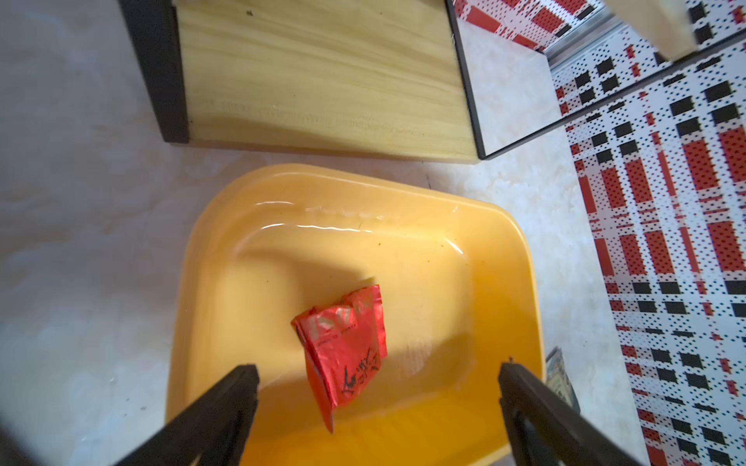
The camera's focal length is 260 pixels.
How much does the wrist need to advance for the fingertips to be even with the red sachet seen at (x=340, y=332)? [mm] -> 45 mm.
Where does the red sachet seen at (x=340, y=332) sit, left or right, with respect to the gripper? -> Left.
